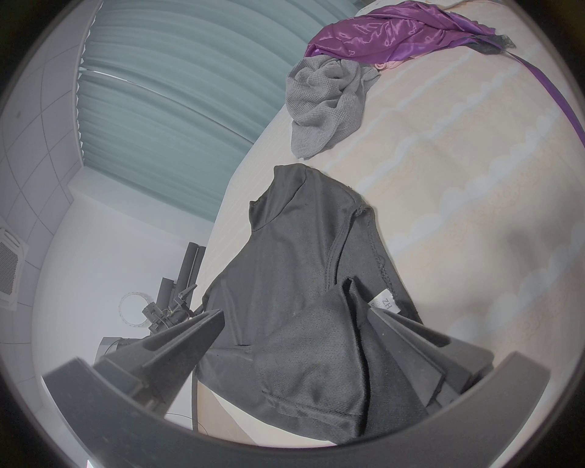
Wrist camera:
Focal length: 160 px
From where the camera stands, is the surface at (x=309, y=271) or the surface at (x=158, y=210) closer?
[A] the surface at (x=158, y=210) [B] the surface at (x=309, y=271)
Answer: B
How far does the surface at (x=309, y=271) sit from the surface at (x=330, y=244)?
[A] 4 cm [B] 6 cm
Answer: A
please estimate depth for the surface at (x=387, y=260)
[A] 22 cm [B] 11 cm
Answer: B
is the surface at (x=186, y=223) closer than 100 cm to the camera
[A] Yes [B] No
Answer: B
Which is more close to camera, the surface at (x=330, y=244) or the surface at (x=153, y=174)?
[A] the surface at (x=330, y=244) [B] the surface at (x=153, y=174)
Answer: A
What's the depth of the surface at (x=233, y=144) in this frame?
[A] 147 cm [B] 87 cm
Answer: A
